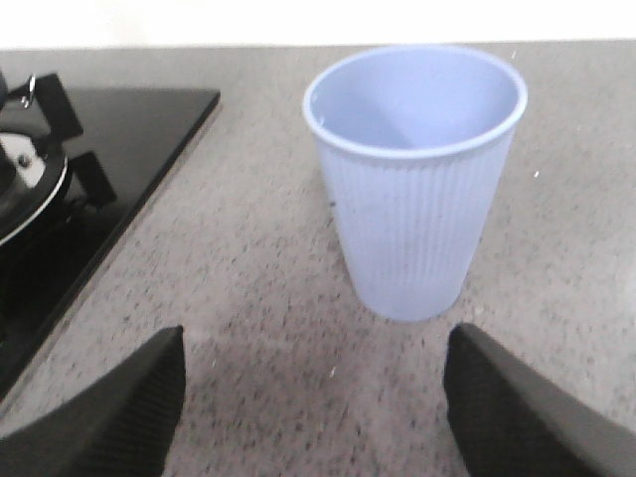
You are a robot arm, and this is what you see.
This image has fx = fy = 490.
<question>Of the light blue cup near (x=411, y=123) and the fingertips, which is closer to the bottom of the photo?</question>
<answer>The fingertips</answer>
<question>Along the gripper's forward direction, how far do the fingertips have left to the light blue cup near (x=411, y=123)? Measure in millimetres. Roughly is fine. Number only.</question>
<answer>130</answer>
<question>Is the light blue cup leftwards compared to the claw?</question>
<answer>Nope</answer>
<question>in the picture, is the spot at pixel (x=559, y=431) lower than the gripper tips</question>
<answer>Yep</answer>
